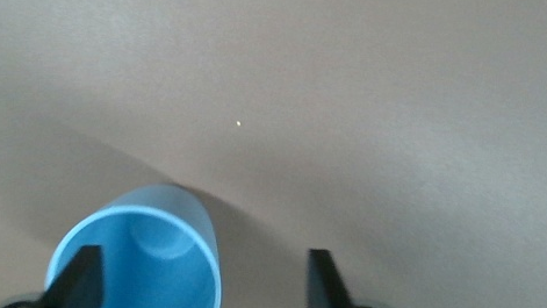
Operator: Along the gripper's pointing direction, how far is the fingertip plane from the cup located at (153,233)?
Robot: about 0.141 m
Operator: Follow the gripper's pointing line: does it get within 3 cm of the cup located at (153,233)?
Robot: nope
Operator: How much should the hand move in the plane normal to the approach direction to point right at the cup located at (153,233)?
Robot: left by 0.044 m, down by 0.032 m
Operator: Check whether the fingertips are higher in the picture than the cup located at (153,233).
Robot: nope
